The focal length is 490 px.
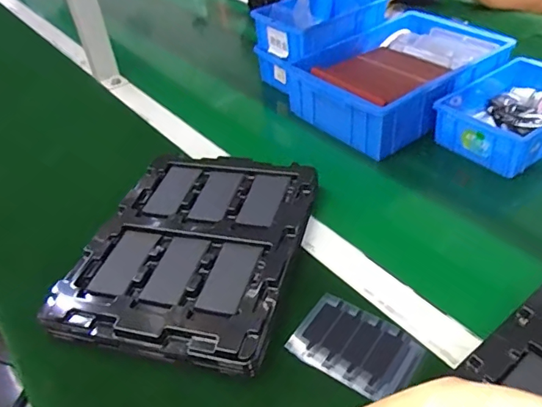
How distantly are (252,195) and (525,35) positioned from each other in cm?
70.9

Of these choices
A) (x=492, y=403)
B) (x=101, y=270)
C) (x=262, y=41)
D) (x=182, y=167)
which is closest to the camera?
(x=492, y=403)

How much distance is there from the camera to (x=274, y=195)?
1.865 ft

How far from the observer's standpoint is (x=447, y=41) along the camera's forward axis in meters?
0.76

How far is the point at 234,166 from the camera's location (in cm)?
62.3

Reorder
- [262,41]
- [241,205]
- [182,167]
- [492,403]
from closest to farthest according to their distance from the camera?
1. [492,403]
2. [241,205]
3. [182,167]
4. [262,41]

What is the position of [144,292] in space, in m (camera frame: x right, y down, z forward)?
(-0.125, 0.088, 0.481)

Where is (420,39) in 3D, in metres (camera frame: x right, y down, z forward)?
(0.239, -0.263, 0.782)

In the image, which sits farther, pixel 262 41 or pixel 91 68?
pixel 91 68

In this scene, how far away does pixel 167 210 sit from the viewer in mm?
574

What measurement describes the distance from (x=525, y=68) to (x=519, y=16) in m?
0.38

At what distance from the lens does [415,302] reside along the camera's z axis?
484 millimetres

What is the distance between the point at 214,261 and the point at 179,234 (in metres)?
0.06

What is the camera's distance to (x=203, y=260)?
0.50m

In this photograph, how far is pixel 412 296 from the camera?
0.49 meters

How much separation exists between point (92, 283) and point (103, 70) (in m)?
0.58

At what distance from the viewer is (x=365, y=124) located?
0.65 meters

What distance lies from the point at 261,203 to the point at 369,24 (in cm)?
42.6

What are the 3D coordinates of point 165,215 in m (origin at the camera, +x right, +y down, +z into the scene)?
(-0.121, 0.014, 0.562)

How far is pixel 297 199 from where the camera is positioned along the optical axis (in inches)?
22.48

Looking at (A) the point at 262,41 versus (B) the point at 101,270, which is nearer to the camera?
(B) the point at 101,270

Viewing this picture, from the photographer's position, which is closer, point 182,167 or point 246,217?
point 246,217

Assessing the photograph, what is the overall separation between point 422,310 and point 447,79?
34.8 cm
